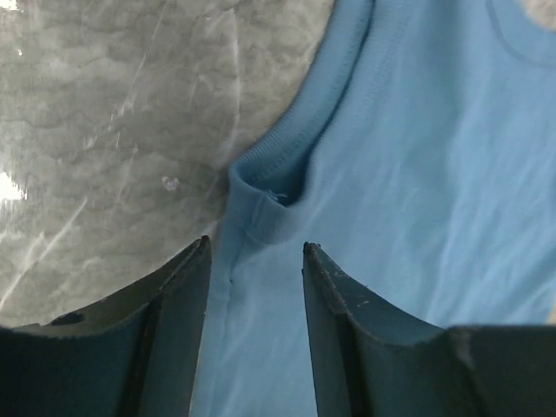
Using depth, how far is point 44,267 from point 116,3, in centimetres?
Roughly 10.8 cm in a straight line.
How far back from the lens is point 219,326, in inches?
Point 219,326 sits about 8.4 in away.
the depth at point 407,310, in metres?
It's about 0.284 m away.
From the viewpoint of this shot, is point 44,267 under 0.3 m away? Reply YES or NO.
YES
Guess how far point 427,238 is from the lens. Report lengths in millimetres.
About 261 mm.
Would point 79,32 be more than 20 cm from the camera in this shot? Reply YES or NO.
NO
